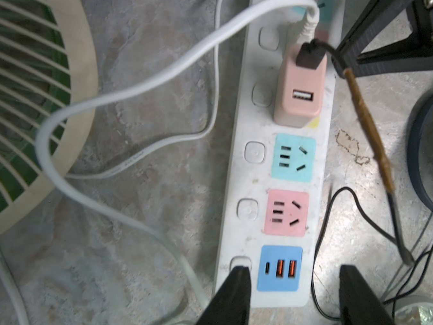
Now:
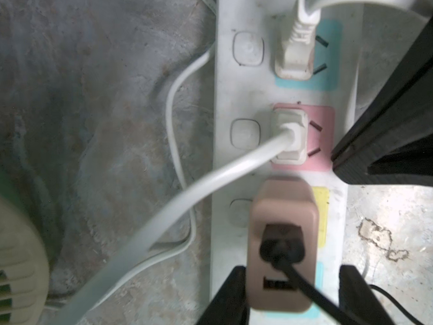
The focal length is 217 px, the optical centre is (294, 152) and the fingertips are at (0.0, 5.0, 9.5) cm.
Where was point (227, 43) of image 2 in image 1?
out of view
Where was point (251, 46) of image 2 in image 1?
out of view
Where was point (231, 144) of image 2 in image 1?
[259, 44]
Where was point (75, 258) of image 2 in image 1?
[98, 137]
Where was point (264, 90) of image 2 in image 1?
[284, 11]
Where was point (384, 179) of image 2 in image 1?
[367, 69]
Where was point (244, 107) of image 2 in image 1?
[270, 20]
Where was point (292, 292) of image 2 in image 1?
[311, 102]
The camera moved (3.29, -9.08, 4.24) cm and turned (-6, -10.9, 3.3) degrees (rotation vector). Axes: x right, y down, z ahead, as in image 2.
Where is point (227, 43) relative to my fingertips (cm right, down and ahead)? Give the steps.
Match in image 1: out of view, so can't triangulate
Estimated depth ≈ 11.3 cm
Right of the camera ≈ -3.5 cm
Down from the camera ≈ -5.3 cm
From the fingertips = (right, down, depth) - fingertips = (-3.5, -5.3, 11.3) - (0.0, 5.0, 9.5) = (-3.5, -10.3, 1.8) cm
Between the fingers? no
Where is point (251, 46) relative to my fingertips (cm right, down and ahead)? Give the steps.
Match in image 1: out of view, so can't triangulate
Estimated depth ≈ 11.3 cm
Right of the camera ≈ -2.3 cm
Down from the camera ≈ -5.2 cm
From the fingertips = (right, down, depth) - fingertips = (-2.3, -5.2, 11.3) - (0.0, 5.0, 9.5) = (-2.3, -10.2, 1.8) cm
Between the fingers? no
